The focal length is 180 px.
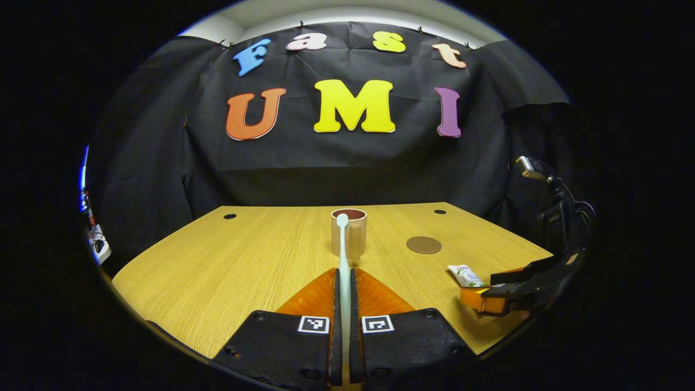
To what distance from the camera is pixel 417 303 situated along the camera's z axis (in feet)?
0.66

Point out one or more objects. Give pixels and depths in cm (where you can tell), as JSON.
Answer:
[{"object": "toothpaste", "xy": [466, 275], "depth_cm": 21.4}, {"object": "coaster", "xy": [424, 245], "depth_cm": 37.9}, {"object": "desktop", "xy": [217, 260], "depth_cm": 27.7}, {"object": "toothbrush", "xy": [341, 244]}, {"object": "black cloth wall", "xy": [336, 163], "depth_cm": 67.2}]

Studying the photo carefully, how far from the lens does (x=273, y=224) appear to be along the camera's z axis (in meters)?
0.51

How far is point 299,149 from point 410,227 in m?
0.53

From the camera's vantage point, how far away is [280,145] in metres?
0.64

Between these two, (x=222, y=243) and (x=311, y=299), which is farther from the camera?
(x=222, y=243)

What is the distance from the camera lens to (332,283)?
11.3 cm

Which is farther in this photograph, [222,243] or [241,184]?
[241,184]

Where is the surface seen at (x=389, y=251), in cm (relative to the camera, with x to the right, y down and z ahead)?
(9.9, 13.2, 36.2)

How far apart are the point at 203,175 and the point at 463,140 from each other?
1281 mm

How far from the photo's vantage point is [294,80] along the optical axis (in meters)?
0.60

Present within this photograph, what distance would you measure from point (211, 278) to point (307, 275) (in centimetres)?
19.2

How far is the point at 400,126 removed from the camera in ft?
2.15

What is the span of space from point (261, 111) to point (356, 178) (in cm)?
54.6

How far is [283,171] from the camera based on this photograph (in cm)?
65.9

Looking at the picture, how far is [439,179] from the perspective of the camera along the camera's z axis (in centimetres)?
72.6

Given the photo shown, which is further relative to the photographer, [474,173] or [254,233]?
[474,173]

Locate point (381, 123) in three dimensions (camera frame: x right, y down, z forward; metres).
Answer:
(0.155, -0.364, 0.653)
